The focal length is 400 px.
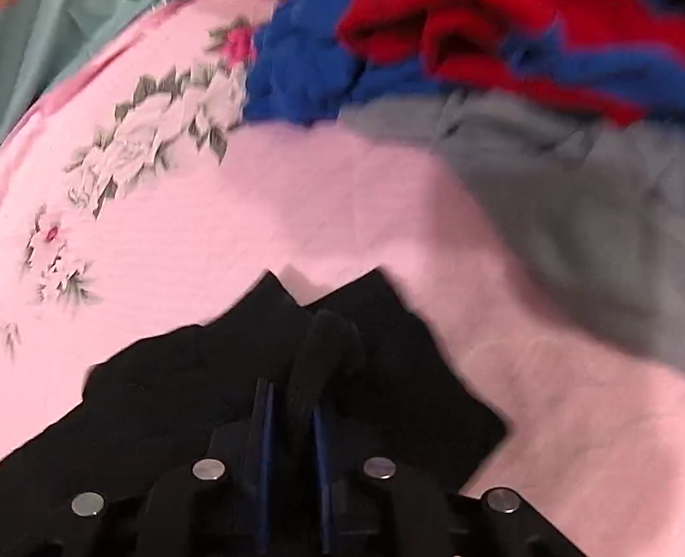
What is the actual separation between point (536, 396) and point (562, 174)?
8.3 centimetres

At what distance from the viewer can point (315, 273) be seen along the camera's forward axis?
0.188 metres

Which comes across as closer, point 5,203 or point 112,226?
point 112,226

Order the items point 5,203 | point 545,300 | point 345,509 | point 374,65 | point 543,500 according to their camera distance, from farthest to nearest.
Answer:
point 5,203
point 374,65
point 545,300
point 543,500
point 345,509

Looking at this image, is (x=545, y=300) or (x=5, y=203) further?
(x=5, y=203)

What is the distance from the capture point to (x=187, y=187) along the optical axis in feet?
0.825

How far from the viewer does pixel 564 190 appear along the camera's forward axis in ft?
0.445

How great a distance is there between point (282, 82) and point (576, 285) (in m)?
0.189

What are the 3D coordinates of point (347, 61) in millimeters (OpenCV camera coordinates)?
(5, -121, 203)

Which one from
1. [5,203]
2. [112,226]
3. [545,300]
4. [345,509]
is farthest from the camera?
[5,203]

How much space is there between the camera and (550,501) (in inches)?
4.22

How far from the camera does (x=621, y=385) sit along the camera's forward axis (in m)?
0.116

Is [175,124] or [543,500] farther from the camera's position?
[175,124]

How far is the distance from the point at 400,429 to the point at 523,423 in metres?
0.044

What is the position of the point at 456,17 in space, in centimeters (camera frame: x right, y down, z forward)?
(4.2, -9.0, 11.6)

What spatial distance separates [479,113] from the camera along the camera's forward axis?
0.523 ft

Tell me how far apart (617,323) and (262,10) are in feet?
1.323

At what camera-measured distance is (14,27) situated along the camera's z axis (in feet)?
1.026

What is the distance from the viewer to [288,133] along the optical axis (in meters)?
0.241

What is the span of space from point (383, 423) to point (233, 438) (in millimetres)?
62

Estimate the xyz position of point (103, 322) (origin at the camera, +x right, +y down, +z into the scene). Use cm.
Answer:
(-15.5, 2.8, 22.9)

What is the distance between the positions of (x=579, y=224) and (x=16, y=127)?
1.915ft

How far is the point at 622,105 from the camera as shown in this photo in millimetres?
114
